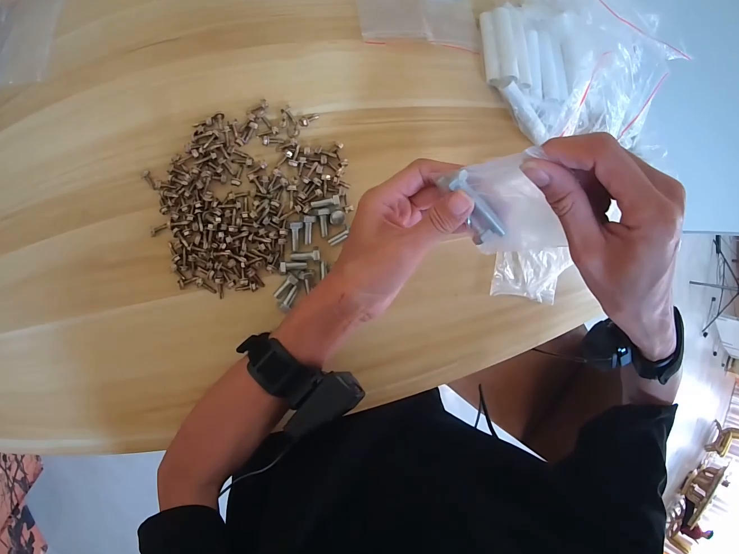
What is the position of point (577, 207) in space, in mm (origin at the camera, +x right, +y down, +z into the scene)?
(104, -34, 147)

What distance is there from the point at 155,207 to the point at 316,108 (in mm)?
171

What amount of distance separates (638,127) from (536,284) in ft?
0.86

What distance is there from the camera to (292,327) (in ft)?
0.83

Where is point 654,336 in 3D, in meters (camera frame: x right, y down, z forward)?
(0.182, 0.040, 0.162)

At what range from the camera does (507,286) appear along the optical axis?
0.36 metres

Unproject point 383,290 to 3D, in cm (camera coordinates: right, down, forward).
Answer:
(1.0, 0.9, 24.6)

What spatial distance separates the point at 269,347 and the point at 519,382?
726 millimetres

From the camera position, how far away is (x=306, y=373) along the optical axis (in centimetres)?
25.9

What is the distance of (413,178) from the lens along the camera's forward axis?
242mm

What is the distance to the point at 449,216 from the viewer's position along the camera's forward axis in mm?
230

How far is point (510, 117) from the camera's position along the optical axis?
347 millimetres

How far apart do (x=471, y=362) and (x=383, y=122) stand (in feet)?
0.91

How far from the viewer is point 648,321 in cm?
15.3

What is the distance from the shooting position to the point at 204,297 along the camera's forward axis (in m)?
0.28

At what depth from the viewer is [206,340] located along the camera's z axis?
0.28 m
